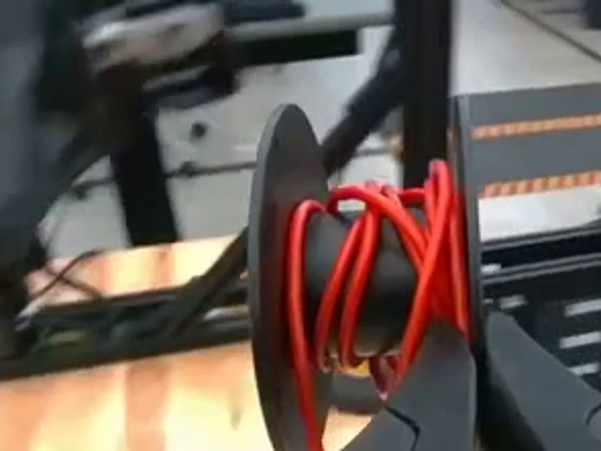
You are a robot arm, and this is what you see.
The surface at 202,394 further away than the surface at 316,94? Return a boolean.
False
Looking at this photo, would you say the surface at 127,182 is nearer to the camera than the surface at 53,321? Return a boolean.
False
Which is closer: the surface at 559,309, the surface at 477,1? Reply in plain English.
Going with the surface at 559,309.
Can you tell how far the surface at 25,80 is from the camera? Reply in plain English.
Approximately 18.6 cm.
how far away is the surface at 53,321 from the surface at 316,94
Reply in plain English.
~273.3 cm
